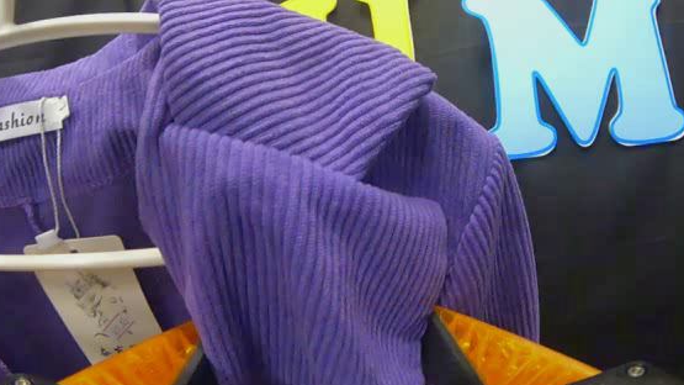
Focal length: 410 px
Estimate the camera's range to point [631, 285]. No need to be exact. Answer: About 52 centimeters from the camera.
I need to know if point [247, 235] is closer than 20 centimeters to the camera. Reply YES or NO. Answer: YES.
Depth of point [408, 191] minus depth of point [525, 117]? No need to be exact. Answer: Something like -43 centimeters.
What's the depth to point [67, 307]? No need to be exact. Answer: Depth: 14 centimeters.
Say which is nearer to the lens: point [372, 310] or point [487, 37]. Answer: Closer: point [372, 310]
